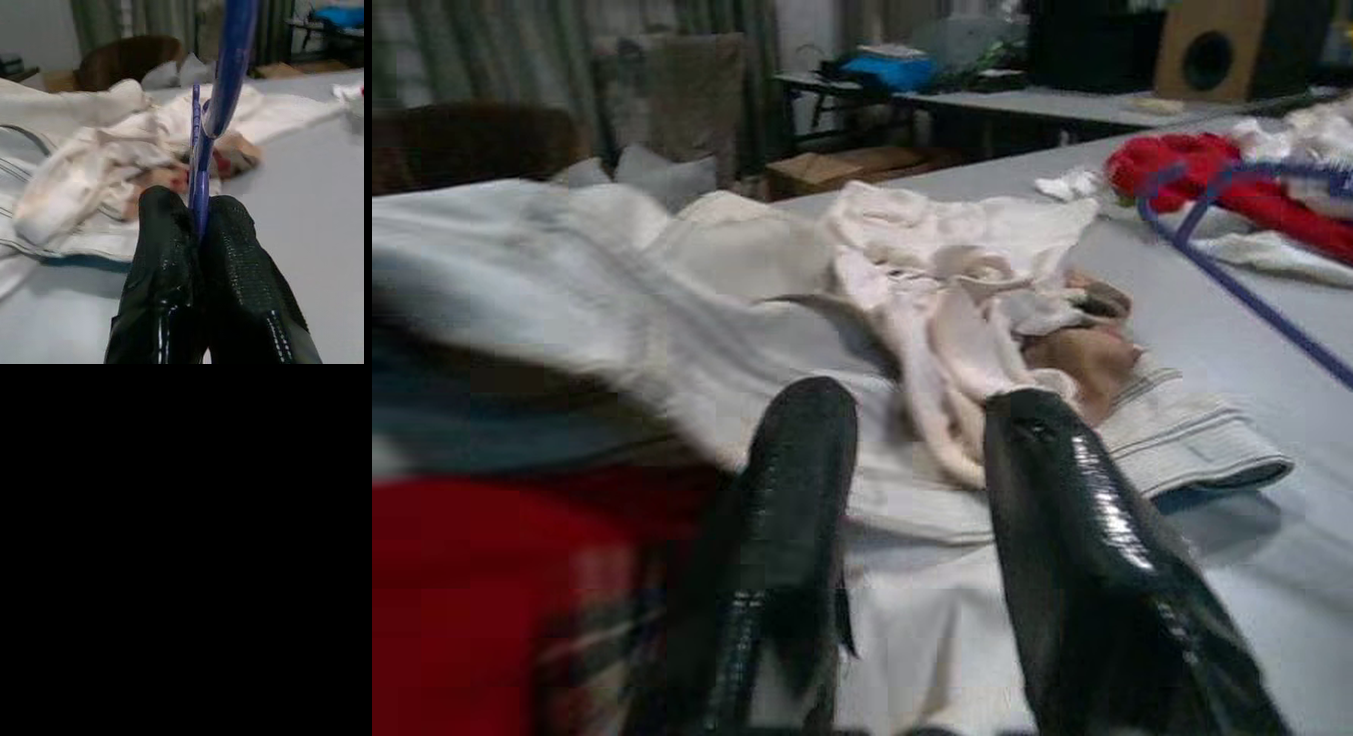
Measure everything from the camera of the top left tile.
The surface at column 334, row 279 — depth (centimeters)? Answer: Estimated at 23.3 cm.
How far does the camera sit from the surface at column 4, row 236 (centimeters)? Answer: That's 25.1 cm.
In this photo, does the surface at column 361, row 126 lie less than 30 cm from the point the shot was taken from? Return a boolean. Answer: False
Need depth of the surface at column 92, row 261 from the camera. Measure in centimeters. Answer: That's 26.2 cm.
